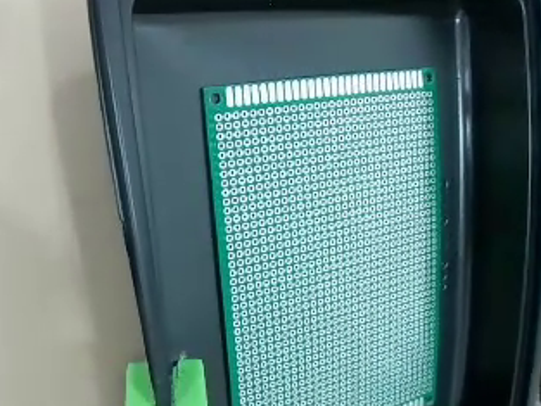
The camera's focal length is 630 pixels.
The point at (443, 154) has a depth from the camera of 7.7 inches.
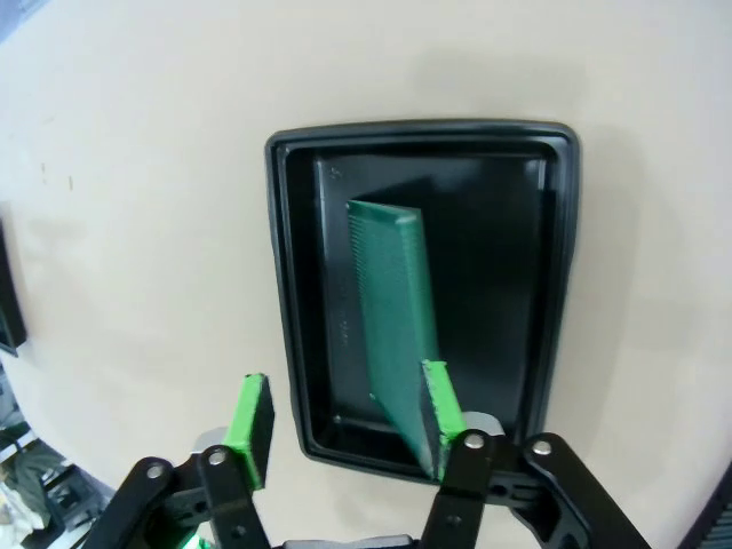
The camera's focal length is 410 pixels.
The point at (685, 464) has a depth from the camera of 7.4 inches.
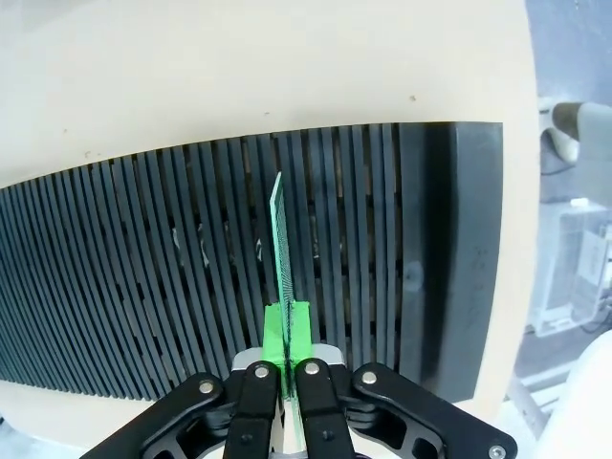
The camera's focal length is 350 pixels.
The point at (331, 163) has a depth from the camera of 6.9 inches.
